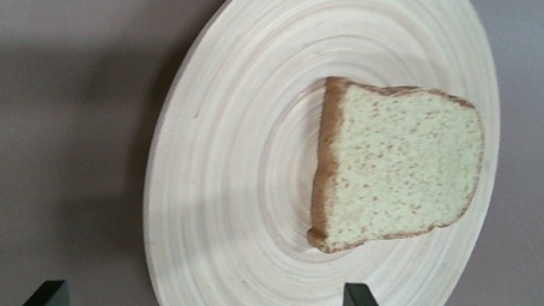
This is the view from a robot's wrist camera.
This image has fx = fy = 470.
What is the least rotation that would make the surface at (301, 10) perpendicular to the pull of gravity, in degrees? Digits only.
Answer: 22
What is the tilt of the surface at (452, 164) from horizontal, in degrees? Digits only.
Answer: 11
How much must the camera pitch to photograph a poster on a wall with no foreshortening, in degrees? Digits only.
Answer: 52
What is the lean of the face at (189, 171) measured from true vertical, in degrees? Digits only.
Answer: 67
